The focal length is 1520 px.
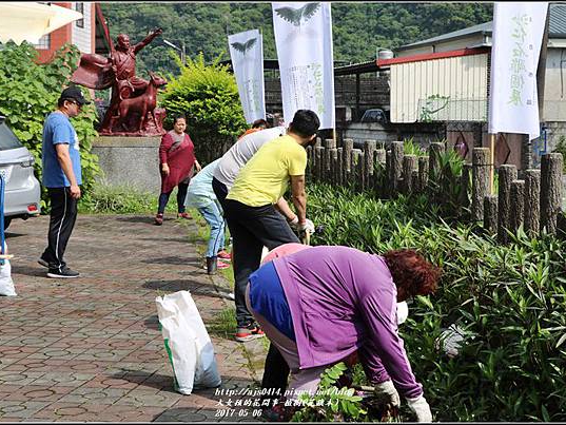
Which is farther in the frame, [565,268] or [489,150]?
[489,150]

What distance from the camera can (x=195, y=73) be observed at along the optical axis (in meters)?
41.4

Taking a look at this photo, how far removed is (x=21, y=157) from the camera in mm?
20560

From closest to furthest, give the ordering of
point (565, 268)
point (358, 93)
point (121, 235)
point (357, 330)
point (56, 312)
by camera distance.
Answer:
point (357, 330) → point (565, 268) → point (56, 312) → point (121, 235) → point (358, 93)

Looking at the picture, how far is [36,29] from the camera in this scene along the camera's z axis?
26535mm

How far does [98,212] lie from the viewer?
1055 inches

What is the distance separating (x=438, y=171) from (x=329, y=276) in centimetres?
605

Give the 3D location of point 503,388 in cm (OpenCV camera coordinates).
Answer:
(128, 102, 881)

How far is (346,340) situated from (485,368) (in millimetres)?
1174

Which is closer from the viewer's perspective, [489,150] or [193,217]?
[489,150]

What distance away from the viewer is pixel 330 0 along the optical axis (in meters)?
16.3

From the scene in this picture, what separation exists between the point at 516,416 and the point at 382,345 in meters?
1.24

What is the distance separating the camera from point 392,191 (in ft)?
51.6

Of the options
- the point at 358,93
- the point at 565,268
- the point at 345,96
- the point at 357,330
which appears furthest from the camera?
the point at 345,96

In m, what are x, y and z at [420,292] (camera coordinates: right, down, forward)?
(0.71, 0.41, 7.83)

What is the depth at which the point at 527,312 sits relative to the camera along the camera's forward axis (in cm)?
887

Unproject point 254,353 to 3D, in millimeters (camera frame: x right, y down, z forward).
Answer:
(-203, 1006, 10824)

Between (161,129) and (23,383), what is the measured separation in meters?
21.1

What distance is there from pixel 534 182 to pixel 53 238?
6.37 metres

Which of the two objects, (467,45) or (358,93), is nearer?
(358,93)

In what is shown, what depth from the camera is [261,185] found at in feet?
36.0

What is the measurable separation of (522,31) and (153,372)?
17.6 ft

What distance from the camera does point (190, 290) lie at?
14.8m
